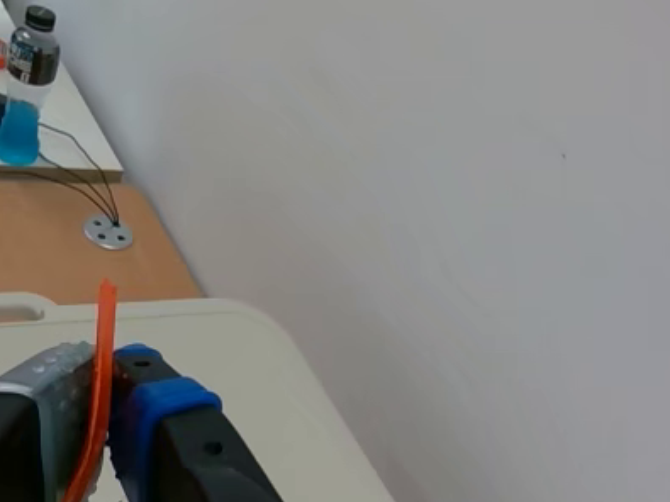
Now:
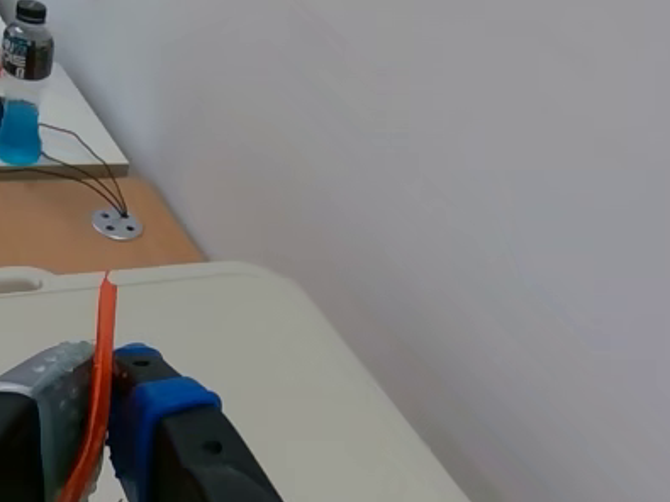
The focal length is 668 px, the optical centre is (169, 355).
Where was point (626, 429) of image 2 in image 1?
[570, 487]
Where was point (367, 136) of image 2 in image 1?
[358, 182]
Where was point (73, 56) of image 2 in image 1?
[75, 57]
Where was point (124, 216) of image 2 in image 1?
[116, 224]
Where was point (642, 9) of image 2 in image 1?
[618, 110]
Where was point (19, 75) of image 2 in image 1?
[24, 79]
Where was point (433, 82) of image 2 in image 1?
[425, 142]
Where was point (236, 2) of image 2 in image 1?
[243, 32]
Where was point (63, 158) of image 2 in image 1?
[59, 161]
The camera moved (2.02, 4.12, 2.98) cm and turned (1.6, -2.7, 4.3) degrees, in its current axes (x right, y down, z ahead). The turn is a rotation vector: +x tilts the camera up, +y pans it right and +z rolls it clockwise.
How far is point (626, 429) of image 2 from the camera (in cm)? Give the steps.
In image 1: (570, 487)
Lens distortion: too large to triangulate
Depth ≈ 48.9 cm
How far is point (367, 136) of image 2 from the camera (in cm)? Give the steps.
In image 1: (358, 182)
Lens distortion: small
Corrected for the turn = (358, 182) rotated by (-1.6, 2.7, -4.3) degrees = (378, 185)
Parallax in y = 185 − 136 = 49 px
Pixels from centre = 185 − 355 = -170 px
Depth = (focal length × move down − pixels from centre × move ahead) ÷ parallax = (668 × 4.12 − (-170) × 2.98) ÷ 49 = (2752.16 − (-506.6)) ÷ 49 = 3258.76 ÷ 49 = 66.5 cm
